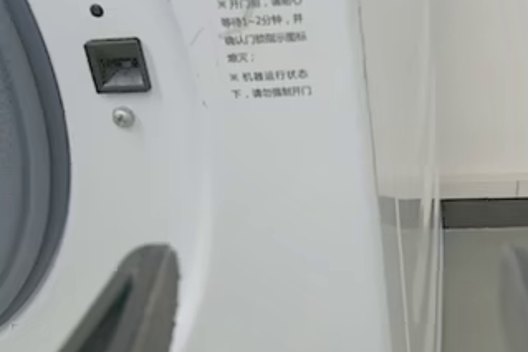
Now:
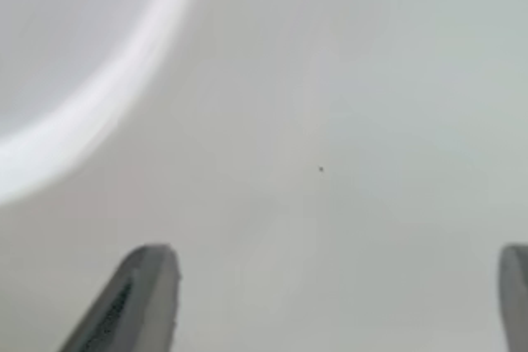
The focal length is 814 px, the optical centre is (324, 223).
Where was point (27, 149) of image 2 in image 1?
out of view
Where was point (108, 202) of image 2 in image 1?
out of view
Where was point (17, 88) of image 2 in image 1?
out of view
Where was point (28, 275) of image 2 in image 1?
out of view
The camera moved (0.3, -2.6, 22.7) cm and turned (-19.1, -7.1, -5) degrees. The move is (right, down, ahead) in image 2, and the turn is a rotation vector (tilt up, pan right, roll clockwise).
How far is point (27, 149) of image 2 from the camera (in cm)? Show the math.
Match in image 1: out of view, so can't triangulate
Estimated depth ≈ 24.1 cm
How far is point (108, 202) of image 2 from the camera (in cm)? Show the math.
Match in image 1: out of view, so can't triangulate
Estimated depth ≈ 22.9 cm
